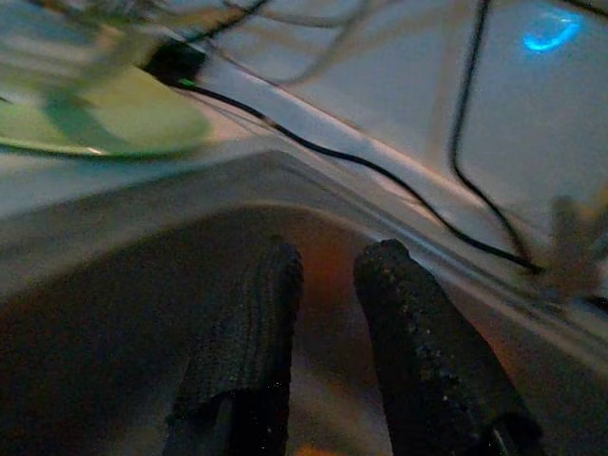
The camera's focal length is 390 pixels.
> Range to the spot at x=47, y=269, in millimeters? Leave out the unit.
146
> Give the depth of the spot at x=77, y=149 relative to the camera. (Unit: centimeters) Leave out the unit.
21.4
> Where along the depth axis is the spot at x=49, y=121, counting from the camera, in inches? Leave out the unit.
8.9
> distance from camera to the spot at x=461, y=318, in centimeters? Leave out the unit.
7.2
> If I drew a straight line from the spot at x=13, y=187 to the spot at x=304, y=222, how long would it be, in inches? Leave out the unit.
6.9
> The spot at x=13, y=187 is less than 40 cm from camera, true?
Yes.
